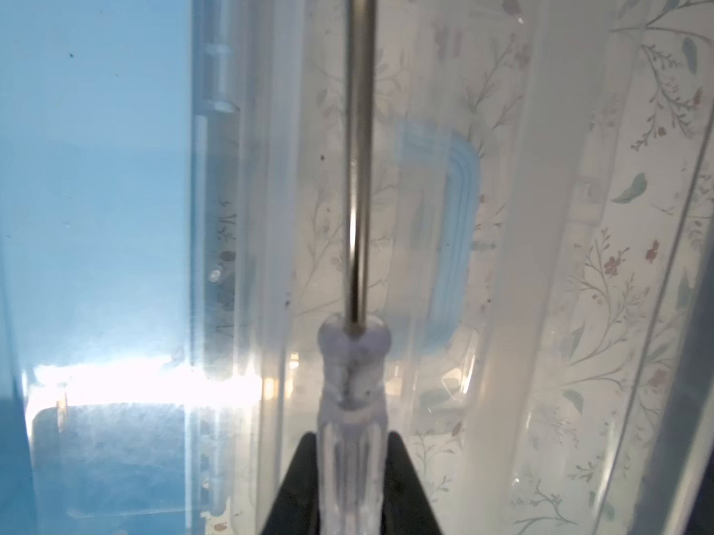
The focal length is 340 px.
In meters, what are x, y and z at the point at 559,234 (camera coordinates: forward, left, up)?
(0.222, -0.131, 0.020)

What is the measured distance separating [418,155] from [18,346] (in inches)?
9.16

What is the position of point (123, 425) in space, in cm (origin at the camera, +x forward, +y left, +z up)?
(19.6, 13.4, -8.5)

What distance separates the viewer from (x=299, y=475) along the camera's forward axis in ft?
0.251

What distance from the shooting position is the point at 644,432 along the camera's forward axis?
0.280 m

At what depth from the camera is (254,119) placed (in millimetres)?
173

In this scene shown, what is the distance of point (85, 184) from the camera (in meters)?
0.164

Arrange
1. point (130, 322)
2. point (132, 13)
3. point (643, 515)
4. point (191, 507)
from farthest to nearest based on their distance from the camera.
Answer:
point (643, 515) → point (191, 507) → point (130, 322) → point (132, 13)

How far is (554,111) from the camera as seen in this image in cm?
20.2

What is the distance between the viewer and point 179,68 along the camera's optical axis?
0.161m

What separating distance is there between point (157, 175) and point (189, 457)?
157 mm

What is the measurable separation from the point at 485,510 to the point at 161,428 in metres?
0.239

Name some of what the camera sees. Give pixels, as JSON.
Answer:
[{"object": "clear-handled screwdriver", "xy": [352, 373]}]

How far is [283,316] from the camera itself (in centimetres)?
20.0

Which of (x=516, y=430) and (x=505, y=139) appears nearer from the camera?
(x=505, y=139)

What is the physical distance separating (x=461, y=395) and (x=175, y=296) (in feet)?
0.624

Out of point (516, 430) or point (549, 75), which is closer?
point (549, 75)

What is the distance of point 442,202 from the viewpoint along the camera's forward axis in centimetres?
20.2
